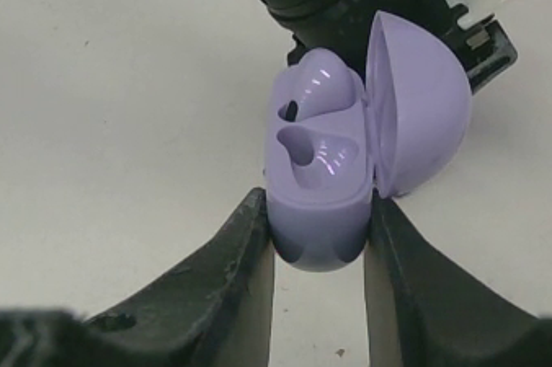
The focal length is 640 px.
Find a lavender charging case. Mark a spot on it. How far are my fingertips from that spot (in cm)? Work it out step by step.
Where the fingertips would meet: pixel (321, 203), depth ≈ 14.9 cm
Lavender charging case: pixel (345, 136), depth ≈ 12.0 cm
Ahead = object depth - fingertip depth = 12.0 - 14.9 = -2.9 cm
Right of the fingertips ≈ 0.5 cm
Down from the fingertips ≈ -1.6 cm
Straight-line distance = √(ahead² + right² + down²) = √((-2.9)² + 0.5² + (-1.6)²) = 3.3 cm
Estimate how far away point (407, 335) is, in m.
0.08
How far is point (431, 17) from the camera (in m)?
0.27
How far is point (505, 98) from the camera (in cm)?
42.1
